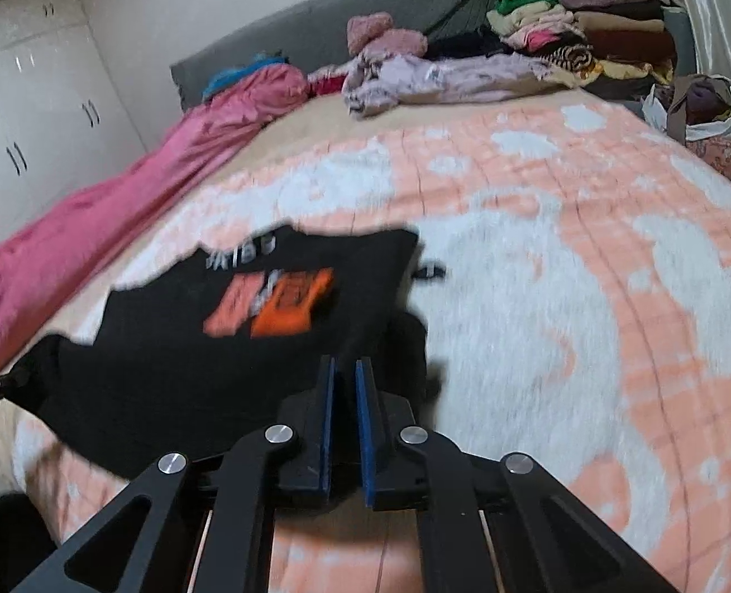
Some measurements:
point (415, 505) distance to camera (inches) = 2.5
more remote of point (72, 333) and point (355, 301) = point (72, 333)
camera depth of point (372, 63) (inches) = 37.4
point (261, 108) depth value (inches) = 48.6
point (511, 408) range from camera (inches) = 6.6
